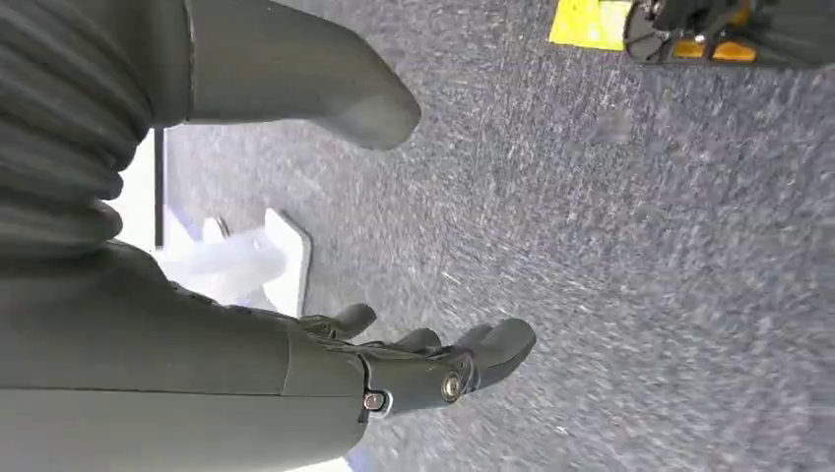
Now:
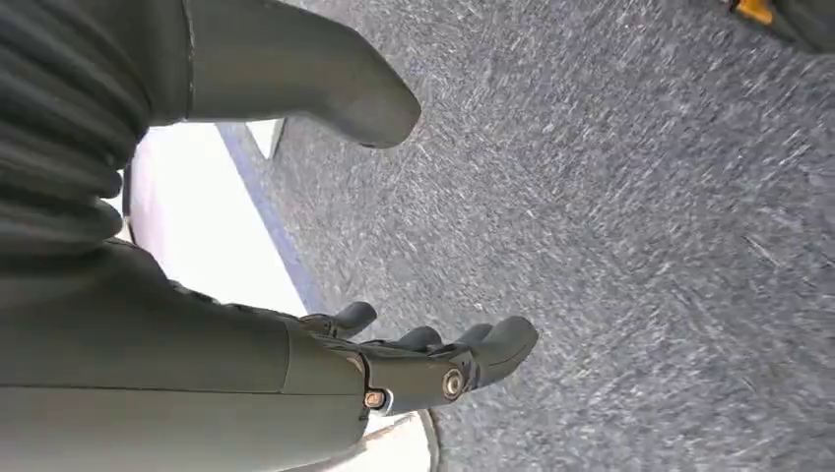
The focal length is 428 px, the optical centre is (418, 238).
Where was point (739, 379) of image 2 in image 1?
out of view
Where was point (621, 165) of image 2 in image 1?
[664, 230]
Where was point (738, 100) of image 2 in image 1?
[759, 132]
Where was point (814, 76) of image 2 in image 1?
[828, 86]
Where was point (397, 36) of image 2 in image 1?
[396, 181]
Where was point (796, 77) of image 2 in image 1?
[807, 94]
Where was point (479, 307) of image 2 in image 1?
[562, 433]
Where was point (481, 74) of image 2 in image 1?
[486, 189]
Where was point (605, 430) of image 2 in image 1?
out of view
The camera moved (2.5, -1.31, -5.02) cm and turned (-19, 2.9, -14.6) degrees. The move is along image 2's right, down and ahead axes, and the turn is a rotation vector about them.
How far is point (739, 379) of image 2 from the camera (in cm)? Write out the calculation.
Match in image 1: out of view, so can't triangulate
Estimated depth ≈ 55.6 cm
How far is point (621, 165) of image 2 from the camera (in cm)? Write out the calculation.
Match in image 1: (664, 230)
Lens distortion: small
With the camera's turn undone = (664, 230) rotated by (19, -2.9, 14.6) degrees = (657, 148)
Disparity in x = 657 − 621 = 36 px
Pixels from centre = 657 − 418 = 239 px
Depth = (focal length × move right − pixels from centre × move ahead) / disparity = (428 × 2.5 − 239 × (-5.02)) / 36 = (1070 − (-1199.78)) / 36 = 2269.78 / 36 = 63.0 cm
